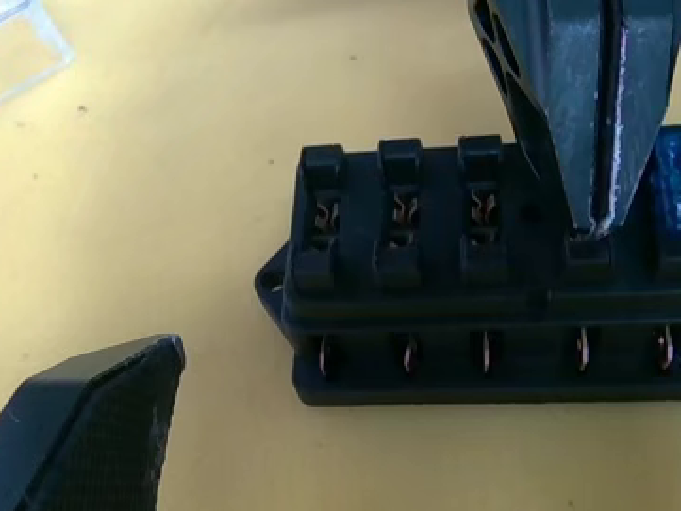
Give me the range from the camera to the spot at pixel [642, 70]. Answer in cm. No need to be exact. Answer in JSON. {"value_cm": 10}
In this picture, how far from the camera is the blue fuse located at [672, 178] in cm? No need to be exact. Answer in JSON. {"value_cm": 12}
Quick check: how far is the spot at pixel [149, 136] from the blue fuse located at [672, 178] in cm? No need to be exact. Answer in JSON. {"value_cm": 13}
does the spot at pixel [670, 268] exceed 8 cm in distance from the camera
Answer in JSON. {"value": true}
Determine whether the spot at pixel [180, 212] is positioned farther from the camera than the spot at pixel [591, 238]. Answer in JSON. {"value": true}
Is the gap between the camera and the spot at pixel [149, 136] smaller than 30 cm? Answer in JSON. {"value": true}
